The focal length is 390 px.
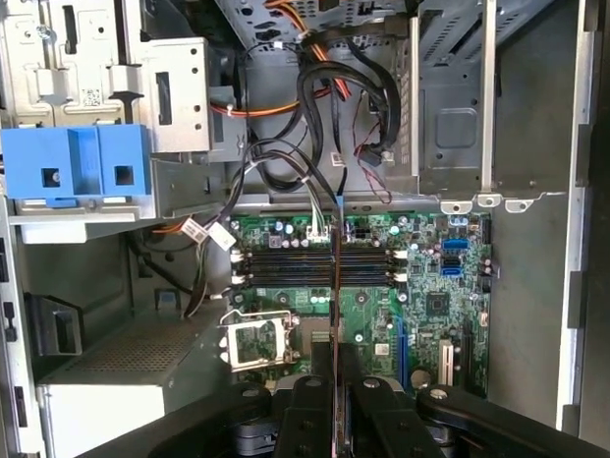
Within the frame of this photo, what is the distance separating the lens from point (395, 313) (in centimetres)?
36.7

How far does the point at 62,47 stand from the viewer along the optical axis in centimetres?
21.5

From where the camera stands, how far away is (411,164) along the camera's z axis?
22.9cm

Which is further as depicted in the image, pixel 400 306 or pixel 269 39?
pixel 400 306

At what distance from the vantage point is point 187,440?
88 millimetres

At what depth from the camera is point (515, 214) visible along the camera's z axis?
0.314m

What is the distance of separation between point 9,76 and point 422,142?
1.019ft

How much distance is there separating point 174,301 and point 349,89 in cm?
26.4

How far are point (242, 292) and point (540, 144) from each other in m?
0.276

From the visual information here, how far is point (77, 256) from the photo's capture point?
304 millimetres

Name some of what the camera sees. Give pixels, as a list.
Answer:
- ram [336, 290]

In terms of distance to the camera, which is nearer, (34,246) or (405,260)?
(34,246)

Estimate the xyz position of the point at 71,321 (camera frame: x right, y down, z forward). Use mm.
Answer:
(-146, 58, 240)

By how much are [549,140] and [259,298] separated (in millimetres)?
269

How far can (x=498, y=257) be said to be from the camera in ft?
1.128

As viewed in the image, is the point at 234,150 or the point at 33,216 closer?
the point at 33,216

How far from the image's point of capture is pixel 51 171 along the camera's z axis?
8.61 inches

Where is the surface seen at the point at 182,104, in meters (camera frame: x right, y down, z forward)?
(-0.067, -0.068, 0.213)
